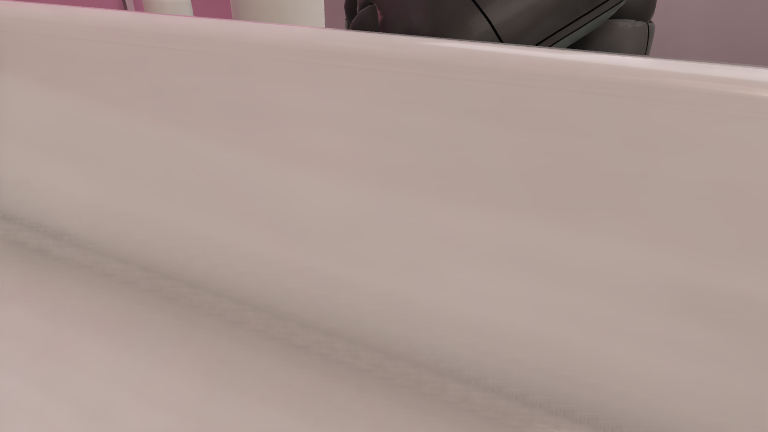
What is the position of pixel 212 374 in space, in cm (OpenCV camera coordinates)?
(-6.2, 5.7, 14.1)

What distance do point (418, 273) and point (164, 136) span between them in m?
0.098

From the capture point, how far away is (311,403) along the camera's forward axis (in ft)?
0.436

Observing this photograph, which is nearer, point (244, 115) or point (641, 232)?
point (641, 232)

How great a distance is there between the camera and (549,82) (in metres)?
0.083

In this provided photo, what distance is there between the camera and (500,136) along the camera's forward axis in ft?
0.302

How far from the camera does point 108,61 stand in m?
0.128

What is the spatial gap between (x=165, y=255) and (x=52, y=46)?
0.085m

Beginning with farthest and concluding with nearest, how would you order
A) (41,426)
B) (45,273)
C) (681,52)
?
(681,52)
(45,273)
(41,426)

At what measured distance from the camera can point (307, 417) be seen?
0.422 feet

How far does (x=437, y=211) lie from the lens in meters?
0.108

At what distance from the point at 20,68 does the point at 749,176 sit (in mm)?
224

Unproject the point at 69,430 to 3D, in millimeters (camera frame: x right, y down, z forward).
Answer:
(-98, 67, 122)

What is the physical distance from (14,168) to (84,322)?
0.279 ft

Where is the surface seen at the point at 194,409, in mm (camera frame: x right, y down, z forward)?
(-62, 64, 129)

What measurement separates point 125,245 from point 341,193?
0.121 meters

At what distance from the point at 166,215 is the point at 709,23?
120.2 cm

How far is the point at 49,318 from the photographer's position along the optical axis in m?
0.161

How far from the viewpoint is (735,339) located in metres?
0.094

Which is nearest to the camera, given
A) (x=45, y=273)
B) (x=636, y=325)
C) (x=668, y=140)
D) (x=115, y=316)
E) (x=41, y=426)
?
(x=668, y=140)

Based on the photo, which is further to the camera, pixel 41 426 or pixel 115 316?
pixel 115 316

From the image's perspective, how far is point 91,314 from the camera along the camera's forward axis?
163 millimetres
